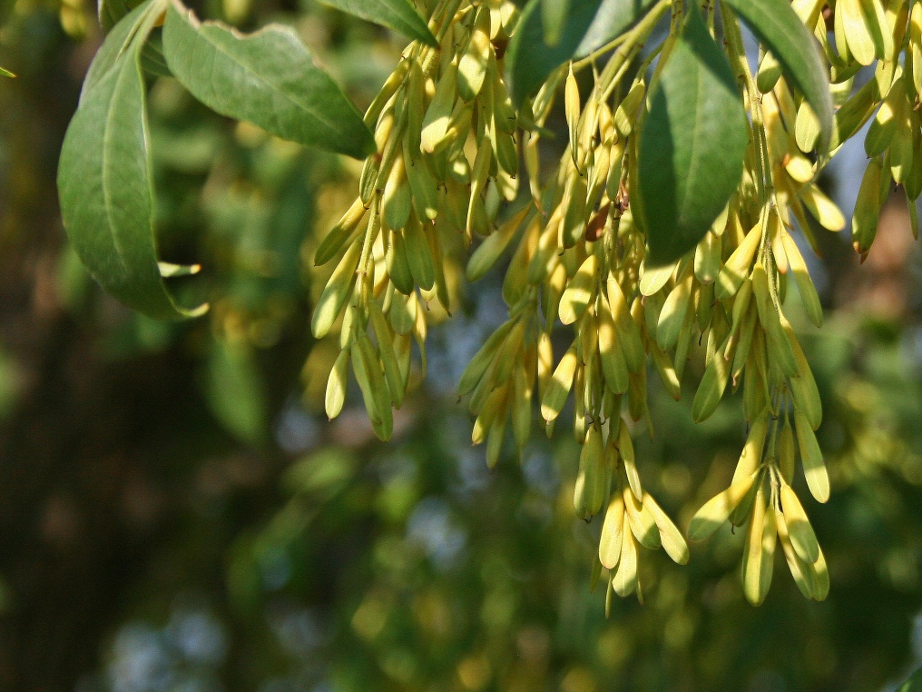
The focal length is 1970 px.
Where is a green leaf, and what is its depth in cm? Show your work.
Position in the image: (115, 177)
Edges: (108, 34), (125, 302)
Span in the image = sqrt((125 - 108)**2 + (302 - 34)**2) = 269 px
Actual span ~ 5.6 cm
Depth = focal length * actual span / span in the image = 1970 * 5.6 / 269 = 41.0 cm
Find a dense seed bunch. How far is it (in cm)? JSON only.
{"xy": [746, 257], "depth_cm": 45.0}
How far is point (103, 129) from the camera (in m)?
0.41
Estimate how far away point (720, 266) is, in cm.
44.1
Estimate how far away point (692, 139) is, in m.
0.38
